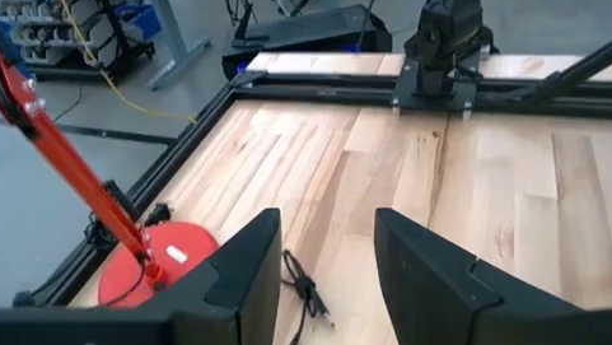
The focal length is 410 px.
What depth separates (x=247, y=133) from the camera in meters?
0.70

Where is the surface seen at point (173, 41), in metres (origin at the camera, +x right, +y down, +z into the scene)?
(-0.959, -0.949, 2.916)

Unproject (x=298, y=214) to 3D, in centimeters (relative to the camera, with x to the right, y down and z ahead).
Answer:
(-1.1, 5.5, 54.6)

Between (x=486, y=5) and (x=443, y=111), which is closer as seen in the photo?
(x=443, y=111)

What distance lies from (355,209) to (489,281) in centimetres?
47.3

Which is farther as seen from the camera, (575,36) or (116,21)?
(116,21)

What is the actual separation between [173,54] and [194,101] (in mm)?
596

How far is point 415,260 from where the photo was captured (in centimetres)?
7.9

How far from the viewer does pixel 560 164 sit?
536mm

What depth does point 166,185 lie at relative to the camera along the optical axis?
0.64 m

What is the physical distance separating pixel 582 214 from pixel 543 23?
269.4 cm

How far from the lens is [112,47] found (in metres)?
2.94

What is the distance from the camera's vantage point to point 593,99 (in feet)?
1.96

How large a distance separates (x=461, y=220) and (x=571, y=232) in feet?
0.37

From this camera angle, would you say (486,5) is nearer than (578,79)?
No

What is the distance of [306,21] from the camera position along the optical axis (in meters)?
1.45

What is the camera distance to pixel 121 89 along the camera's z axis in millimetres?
2909

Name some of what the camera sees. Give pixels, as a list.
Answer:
- black cable (303, 294)
